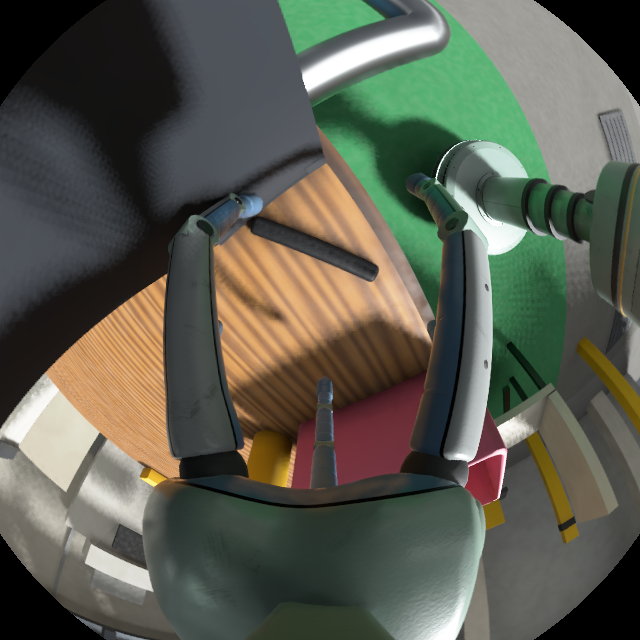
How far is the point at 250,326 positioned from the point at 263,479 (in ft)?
0.85

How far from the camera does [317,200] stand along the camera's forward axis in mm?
208

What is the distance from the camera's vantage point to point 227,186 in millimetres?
89

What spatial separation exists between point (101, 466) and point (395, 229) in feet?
14.25

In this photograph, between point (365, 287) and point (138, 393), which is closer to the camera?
point (365, 287)

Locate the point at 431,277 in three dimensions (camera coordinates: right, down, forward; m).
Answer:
(0.529, -0.202, 1.002)

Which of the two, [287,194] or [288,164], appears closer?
[288,164]

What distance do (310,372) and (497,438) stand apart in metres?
0.26

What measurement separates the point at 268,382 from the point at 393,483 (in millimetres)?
331

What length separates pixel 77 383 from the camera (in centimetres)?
45.9

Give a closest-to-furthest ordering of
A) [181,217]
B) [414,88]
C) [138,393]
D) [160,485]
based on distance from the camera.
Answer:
[160,485] → [181,217] → [138,393] → [414,88]

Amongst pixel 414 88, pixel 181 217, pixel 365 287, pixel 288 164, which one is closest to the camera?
pixel 181 217

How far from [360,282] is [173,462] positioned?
89.1 centimetres

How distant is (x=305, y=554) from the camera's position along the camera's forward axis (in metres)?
0.02

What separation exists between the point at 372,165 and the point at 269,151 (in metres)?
0.92

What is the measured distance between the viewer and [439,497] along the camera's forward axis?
0.02 m

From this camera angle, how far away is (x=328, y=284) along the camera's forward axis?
0.25 metres

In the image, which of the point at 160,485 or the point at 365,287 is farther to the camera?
the point at 365,287

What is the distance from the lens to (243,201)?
0.363ft

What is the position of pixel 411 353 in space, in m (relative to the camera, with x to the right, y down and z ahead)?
(0.124, 0.045, 0.296)

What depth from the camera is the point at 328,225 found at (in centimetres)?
22.1

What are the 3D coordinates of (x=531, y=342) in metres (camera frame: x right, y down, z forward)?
(1.494, 0.159, 1.152)

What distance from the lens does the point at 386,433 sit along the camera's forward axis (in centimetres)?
26.7
